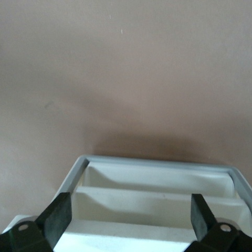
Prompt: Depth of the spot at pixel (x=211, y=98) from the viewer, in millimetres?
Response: 316 millimetres

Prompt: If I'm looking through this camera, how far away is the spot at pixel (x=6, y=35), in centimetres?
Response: 33.2 centimetres

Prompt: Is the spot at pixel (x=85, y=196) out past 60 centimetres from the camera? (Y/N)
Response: N

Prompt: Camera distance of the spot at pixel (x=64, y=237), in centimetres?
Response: 22.3 centimetres

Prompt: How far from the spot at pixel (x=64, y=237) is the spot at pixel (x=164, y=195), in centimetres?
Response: 14.2 centimetres

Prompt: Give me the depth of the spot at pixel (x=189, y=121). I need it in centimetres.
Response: 33.5 centimetres

